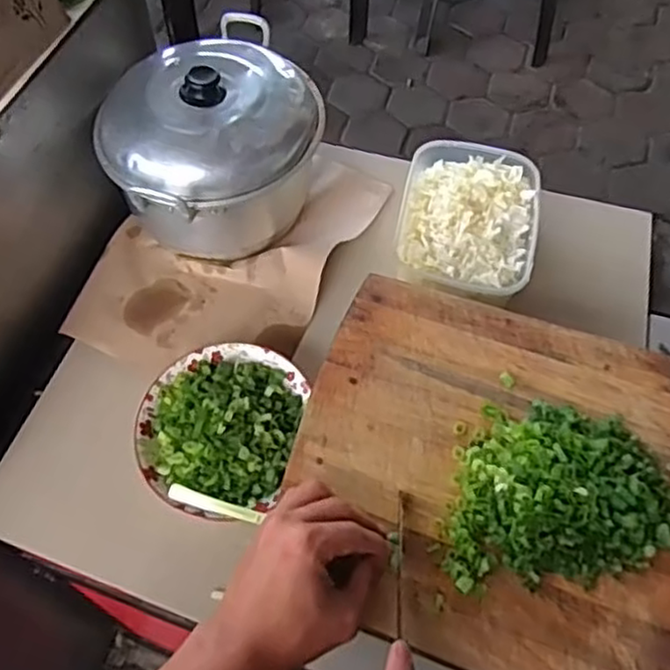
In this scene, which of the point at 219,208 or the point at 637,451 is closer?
the point at 637,451

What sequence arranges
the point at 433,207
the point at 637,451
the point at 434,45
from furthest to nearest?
the point at 434,45
the point at 433,207
the point at 637,451

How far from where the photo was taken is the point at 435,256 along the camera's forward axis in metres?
0.752

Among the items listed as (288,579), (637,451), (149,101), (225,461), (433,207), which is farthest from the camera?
(433,207)

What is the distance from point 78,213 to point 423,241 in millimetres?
410

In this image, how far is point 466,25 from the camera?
2.513m

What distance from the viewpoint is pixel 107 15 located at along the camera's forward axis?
722 millimetres

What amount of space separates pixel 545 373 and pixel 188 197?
0.372m

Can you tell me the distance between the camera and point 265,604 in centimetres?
45.7

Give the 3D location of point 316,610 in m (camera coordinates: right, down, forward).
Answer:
(-0.014, 0.168, 0.461)

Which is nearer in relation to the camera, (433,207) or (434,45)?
(433,207)

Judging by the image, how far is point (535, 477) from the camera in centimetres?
53.5

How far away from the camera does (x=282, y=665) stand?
0.452 metres

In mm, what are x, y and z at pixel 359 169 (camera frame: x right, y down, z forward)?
(32, -224, 912)

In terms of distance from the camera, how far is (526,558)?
1.711 ft

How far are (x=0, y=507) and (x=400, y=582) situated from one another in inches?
16.17

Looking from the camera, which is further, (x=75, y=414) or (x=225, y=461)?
(x=75, y=414)

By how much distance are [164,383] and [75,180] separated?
27.6 centimetres

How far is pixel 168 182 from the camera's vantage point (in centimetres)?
68.3

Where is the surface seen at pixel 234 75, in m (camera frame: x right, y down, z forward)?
(-0.111, -0.289, 0.728)

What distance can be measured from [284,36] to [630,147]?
1260 mm

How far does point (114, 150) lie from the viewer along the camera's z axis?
2.282ft

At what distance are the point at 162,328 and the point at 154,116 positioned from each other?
0.237 meters
